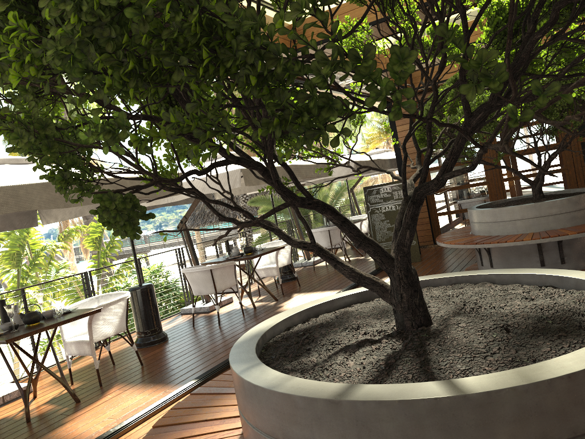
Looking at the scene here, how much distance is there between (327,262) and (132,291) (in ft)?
14.8

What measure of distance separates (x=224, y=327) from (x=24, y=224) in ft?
8.79

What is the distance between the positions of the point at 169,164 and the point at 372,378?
5.18ft

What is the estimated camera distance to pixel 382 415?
1322mm

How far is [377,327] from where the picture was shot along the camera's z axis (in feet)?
6.55

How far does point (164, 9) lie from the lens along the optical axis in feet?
2.57

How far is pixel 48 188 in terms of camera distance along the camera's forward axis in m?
3.71

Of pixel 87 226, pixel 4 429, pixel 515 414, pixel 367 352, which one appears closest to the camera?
pixel 515 414

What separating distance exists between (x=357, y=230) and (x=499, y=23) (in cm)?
151

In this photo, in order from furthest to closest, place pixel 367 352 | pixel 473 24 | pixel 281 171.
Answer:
pixel 281 171, pixel 367 352, pixel 473 24

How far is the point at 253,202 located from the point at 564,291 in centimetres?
1497

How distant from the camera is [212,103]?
876 millimetres

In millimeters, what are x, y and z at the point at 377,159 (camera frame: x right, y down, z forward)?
(1628, -971, 9723)

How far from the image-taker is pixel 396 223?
2.15m

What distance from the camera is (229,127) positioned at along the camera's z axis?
884 millimetres

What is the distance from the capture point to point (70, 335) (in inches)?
201

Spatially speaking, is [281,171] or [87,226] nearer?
[281,171]

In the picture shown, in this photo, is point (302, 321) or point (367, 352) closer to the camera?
point (367, 352)

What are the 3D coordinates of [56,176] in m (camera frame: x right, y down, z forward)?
(-0.69, -0.10, 1.49)

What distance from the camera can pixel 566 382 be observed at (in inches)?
49.9

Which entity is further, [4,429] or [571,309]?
[4,429]

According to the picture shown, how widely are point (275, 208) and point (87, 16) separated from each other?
111cm

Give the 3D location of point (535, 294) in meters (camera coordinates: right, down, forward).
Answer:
(1.01, 0.35, 2.12)
